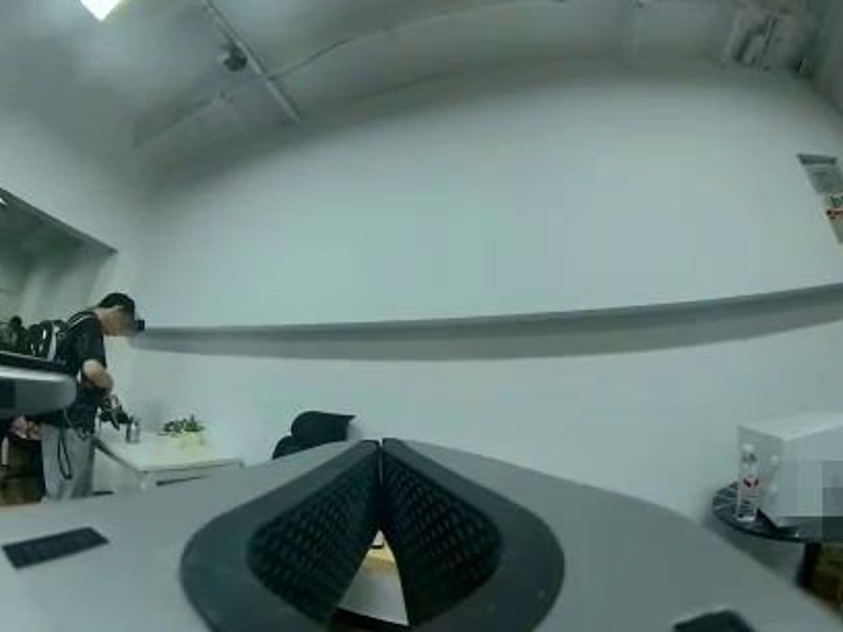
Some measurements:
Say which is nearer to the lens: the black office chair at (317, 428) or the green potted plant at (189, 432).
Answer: The black office chair
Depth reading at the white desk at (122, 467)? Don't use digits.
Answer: One hundred eighty-five centimetres
